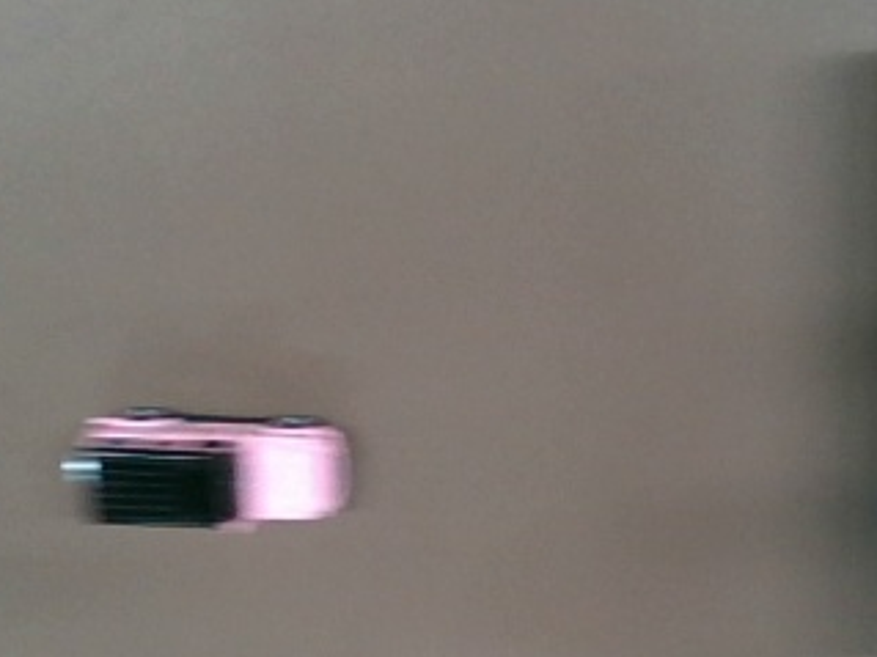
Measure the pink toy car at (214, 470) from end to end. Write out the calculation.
True size ≈ 15.6 cm
Edge pixels: (64, 461), (347, 478)
Size in pixels = √((347 − 64)² + (478 − 461)²) = 284 px
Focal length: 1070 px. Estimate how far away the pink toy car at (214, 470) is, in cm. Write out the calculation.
Distance from the camera = focal length × true size ÷ size in pixels = 1070 × 15.6 ÷ 284 = 58.8 cm
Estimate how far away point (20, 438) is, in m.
0.58
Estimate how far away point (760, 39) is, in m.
0.51
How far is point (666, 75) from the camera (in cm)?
51.9
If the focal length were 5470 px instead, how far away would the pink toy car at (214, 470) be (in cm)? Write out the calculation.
Distance from the camera = focal length × true size ÷ size in pixels = 5470 × 15.6 ÷ 284 = 300.5 cm
